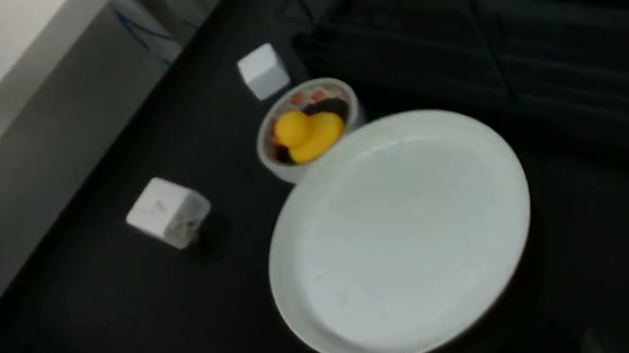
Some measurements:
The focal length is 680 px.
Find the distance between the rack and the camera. 0.461 m
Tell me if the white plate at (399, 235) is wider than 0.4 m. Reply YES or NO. NO
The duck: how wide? 0.044 m
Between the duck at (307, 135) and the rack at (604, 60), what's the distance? 0.219 m
